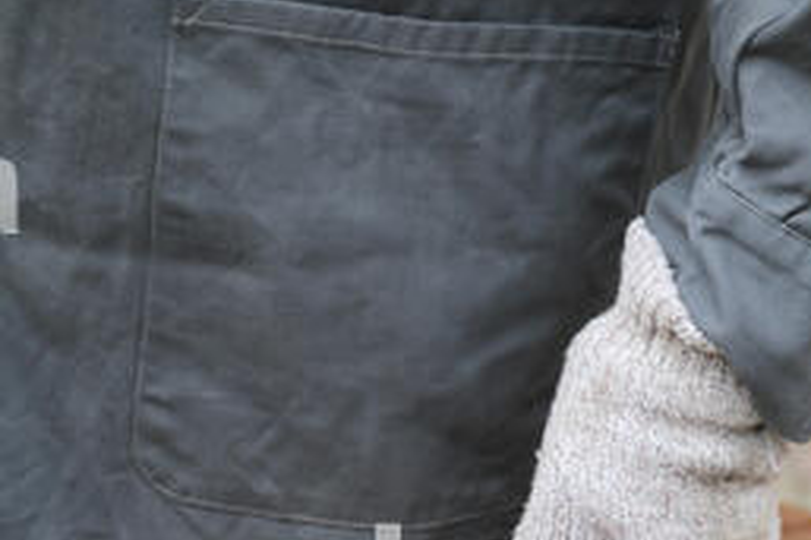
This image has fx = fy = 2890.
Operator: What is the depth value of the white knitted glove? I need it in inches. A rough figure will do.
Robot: The white knitted glove lies at roughly 36 inches from the camera.
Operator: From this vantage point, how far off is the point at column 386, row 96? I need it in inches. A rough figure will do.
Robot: The point at column 386, row 96 lies at roughly 37 inches from the camera.
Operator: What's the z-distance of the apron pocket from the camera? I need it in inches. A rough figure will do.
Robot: The apron pocket is at a depth of 38 inches.
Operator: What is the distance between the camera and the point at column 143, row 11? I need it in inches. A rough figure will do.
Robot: From where the picture was taken, the point at column 143, row 11 is about 36 inches away.
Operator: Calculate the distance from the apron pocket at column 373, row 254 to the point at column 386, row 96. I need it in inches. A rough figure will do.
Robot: A string stretched from the apron pocket at column 373, row 254 to the point at column 386, row 96 would measure 2 inches.
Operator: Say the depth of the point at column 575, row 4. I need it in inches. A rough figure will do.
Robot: The range from the camera to the point at column 575, row 4 is 38 inches.
